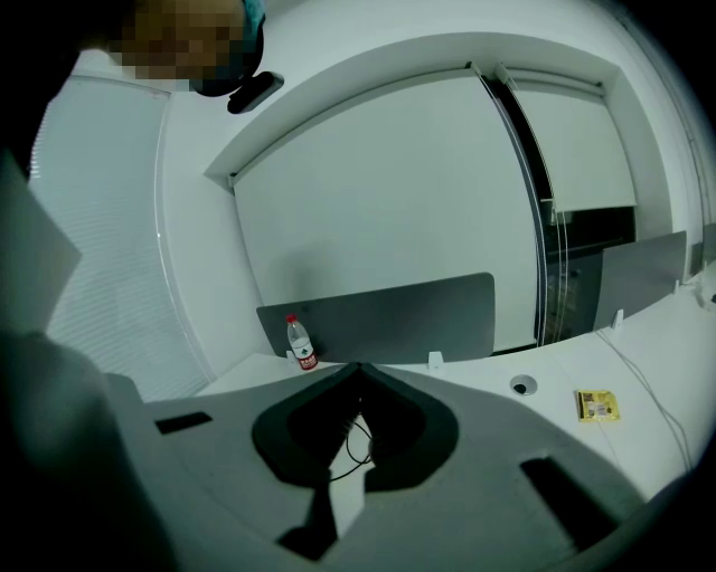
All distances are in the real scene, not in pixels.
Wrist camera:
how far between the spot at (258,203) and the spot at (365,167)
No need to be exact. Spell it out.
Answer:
Fifty-five centimetres.
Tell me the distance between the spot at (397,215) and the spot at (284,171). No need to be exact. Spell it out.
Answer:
Fifty-three centimetres.
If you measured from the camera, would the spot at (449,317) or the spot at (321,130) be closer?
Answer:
The spot at (449,317).
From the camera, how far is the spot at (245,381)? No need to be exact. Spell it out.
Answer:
Fifty-three centimetres.
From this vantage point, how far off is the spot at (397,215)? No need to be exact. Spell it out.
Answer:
Fifty-three centimetres.
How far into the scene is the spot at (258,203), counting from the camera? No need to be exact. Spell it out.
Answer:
Seventy-one centimetres.
